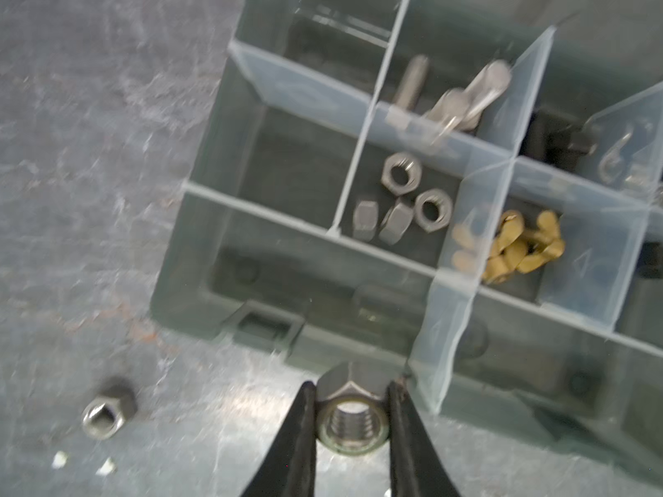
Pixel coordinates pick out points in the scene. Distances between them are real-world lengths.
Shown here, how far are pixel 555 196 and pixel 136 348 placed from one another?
0.914 feet

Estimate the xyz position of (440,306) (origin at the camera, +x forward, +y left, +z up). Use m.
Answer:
(0.161, -0.064, -0.031)

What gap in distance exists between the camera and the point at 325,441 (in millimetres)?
93

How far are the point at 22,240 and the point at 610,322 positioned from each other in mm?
347

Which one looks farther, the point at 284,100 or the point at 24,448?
the point at 24,448

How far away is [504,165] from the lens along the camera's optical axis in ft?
0.437

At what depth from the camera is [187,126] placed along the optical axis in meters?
0.191

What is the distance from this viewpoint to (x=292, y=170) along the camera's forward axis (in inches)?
7.35

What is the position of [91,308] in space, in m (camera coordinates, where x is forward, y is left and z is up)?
(0.197, 0.156, -0.037)

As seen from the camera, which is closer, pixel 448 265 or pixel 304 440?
pixel 304 440

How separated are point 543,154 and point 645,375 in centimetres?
14.8

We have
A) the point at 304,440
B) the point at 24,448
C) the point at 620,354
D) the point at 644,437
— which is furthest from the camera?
the point at 24,448

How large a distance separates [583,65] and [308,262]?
0.190 meters

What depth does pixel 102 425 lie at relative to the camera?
0.192 meters

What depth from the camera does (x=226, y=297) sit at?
0.192 m

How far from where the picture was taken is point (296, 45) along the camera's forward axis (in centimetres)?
18.4

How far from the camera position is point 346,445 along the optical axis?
94 mm

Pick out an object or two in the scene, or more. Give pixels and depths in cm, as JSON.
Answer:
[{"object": "case", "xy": [184, 258], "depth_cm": 15.8}]
